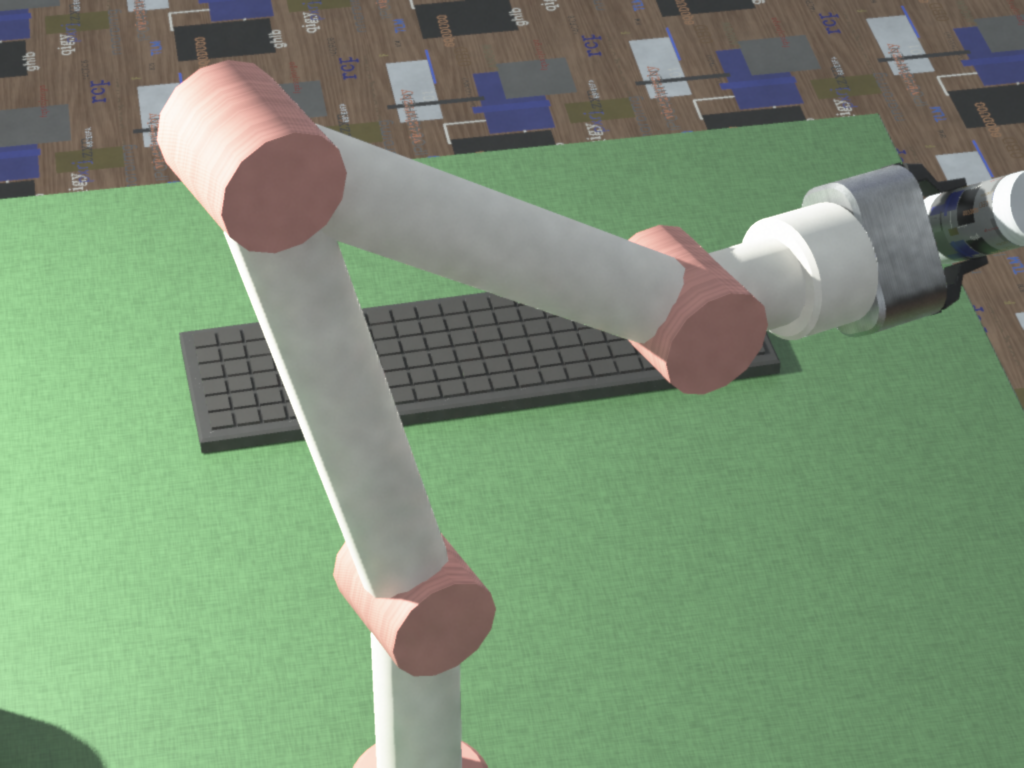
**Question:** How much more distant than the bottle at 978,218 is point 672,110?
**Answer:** 2.27 m

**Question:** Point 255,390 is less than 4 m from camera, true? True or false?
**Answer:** true

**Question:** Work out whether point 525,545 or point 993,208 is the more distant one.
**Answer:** point 525,545

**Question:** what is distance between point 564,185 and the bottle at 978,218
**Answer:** 0.66 m

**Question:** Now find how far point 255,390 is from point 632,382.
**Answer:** 0.28 m

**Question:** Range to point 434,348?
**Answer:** 2.05 m

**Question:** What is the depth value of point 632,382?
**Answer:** 2.02 m

